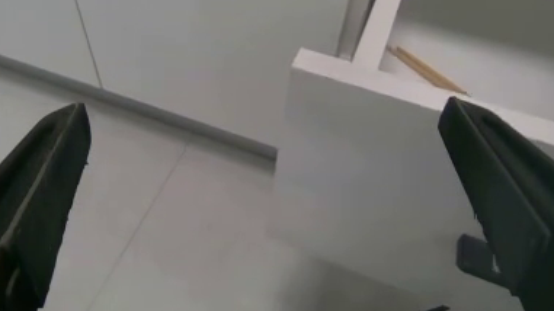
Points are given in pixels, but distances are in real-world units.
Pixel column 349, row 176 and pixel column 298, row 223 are 82 millimeters apart.
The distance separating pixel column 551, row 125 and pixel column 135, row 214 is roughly 658 millimeters.
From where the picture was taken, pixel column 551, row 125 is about 260 millimeters away.
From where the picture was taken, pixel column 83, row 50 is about 736 millimeters away.
